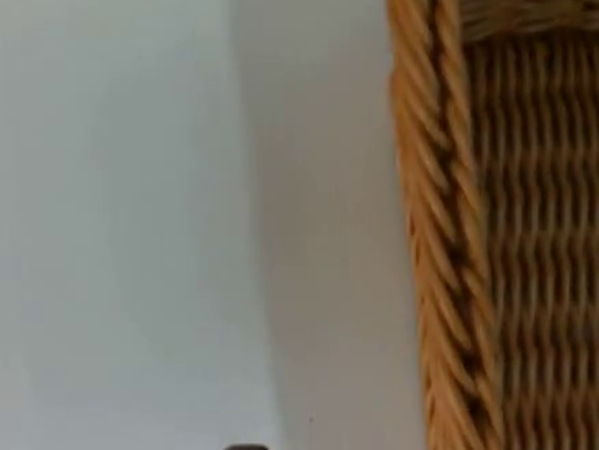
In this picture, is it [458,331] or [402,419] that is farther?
[402,419]

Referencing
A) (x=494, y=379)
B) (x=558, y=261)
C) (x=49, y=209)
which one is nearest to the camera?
(x=494, y=379)

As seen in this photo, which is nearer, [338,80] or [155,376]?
[155,376]

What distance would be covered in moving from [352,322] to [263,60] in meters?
0.080

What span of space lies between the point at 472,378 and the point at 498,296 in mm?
67

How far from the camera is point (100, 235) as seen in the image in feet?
0.739

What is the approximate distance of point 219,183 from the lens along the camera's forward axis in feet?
0.777

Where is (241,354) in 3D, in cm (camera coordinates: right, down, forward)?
(-1.6, 3.6, 23.1)

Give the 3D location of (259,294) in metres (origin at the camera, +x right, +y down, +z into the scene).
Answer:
(-0.011, 0.020, 0.235)

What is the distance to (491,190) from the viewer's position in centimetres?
24.6

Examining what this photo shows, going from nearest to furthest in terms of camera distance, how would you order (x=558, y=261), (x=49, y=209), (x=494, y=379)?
(x=494, y=379) → (x=49, y=209) → (x=558, y=261)

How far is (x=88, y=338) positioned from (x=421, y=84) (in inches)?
4.25

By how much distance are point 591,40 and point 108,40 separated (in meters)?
0.144

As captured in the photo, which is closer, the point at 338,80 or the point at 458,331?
the point at 458,331

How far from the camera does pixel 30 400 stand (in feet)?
0.702

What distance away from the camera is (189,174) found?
23.5 cm

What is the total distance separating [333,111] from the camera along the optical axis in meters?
0.250

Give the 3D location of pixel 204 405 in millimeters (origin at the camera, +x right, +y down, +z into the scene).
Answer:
(-26, 49, 226)

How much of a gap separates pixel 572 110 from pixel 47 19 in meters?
0.154

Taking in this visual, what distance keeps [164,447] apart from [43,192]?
7.5cm

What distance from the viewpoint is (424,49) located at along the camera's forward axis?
0.188 metres

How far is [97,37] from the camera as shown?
0.765 ft

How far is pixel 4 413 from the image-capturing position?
212 millimetres
